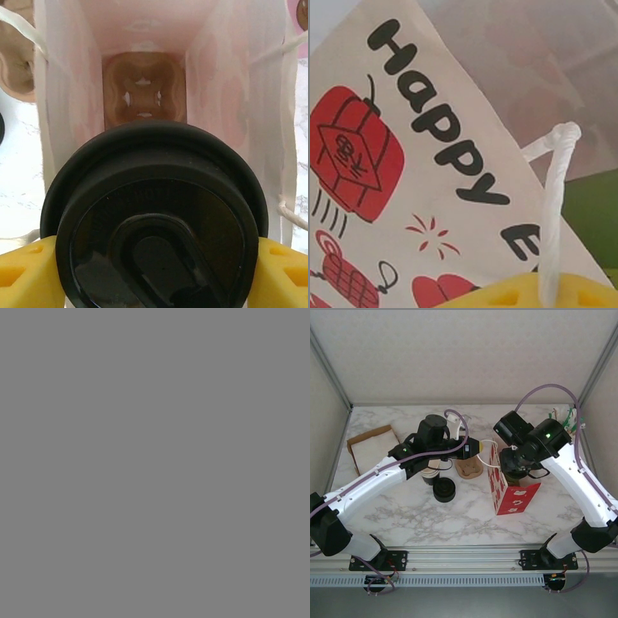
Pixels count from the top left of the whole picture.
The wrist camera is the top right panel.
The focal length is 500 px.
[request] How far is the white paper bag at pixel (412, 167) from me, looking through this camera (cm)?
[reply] 17.4 cm
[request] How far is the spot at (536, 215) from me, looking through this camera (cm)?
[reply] 15.3 cm
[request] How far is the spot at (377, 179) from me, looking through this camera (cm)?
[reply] 19.1 cm
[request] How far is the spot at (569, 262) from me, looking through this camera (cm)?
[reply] 15.6 cm
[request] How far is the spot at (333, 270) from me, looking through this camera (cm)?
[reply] 25.5 cm
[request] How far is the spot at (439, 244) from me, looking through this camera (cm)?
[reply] 18.7 cm
